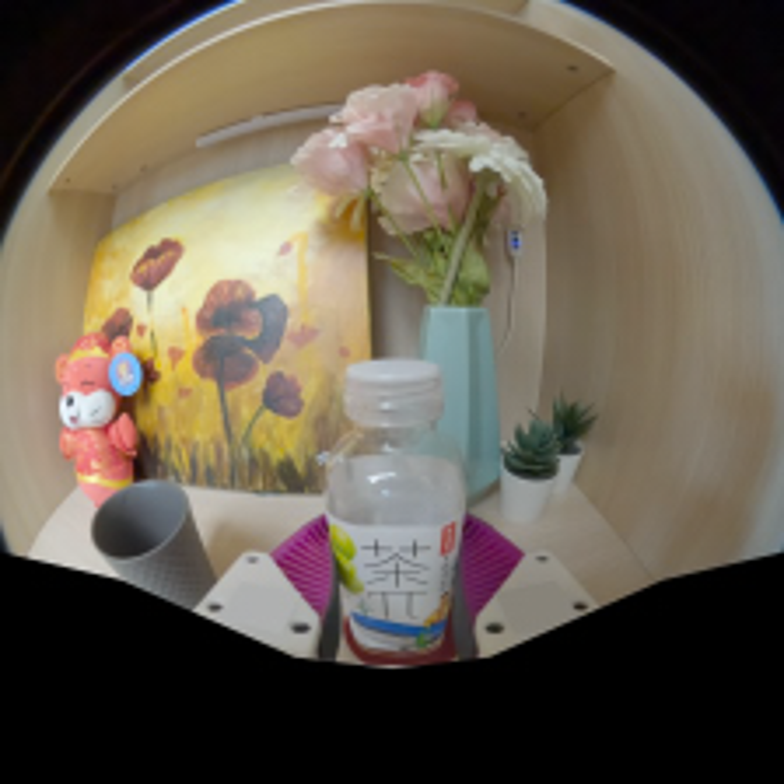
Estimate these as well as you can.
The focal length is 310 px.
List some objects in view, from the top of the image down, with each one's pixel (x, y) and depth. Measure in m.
- white flower: [481, 148]; 0.143 m
- pink flower: [330, 162]; 0.192 m
- pink flower: [446, 190]; 0.202 m
- yellow flower painting: [243, 302]; 0.295 m
- light blue vase: [453, 337]; 0.239 m
- small potted succulent: [572, 421]; 0.283 m
- small potted succulent: [530, 463]; 0.265 m

